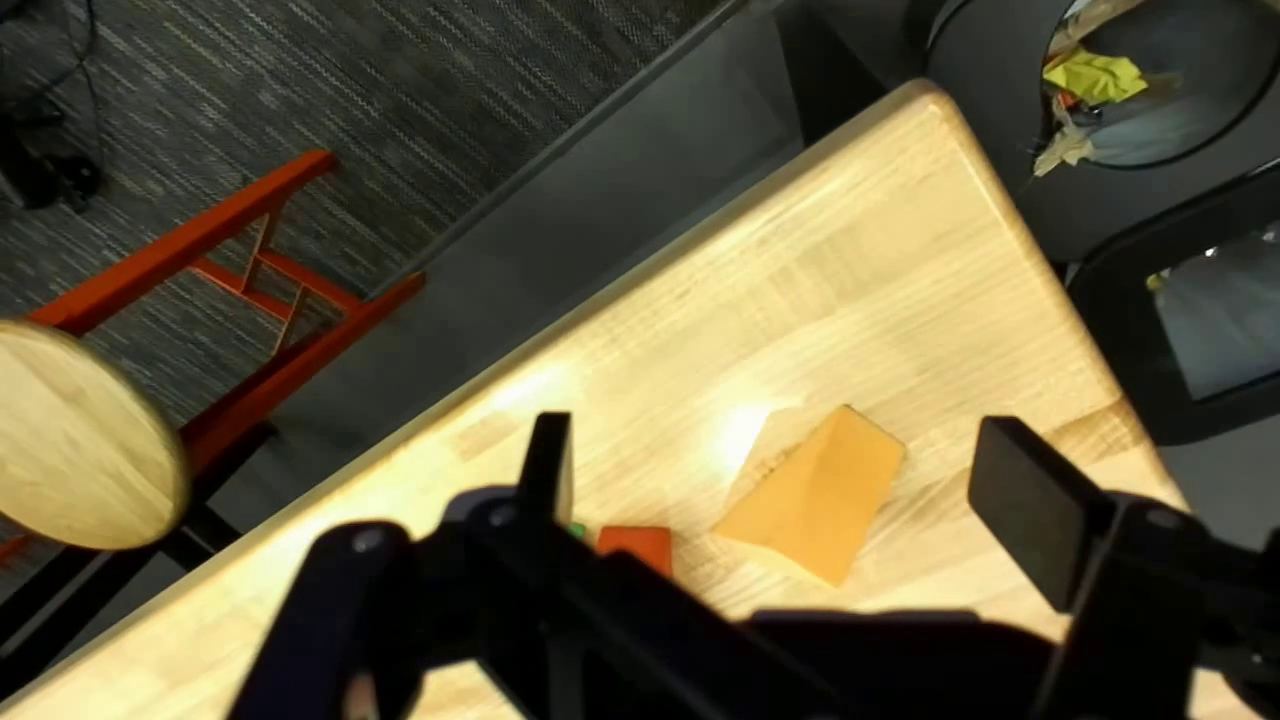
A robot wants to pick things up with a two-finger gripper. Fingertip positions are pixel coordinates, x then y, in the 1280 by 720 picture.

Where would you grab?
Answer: [[723, 483], [891, 547]]

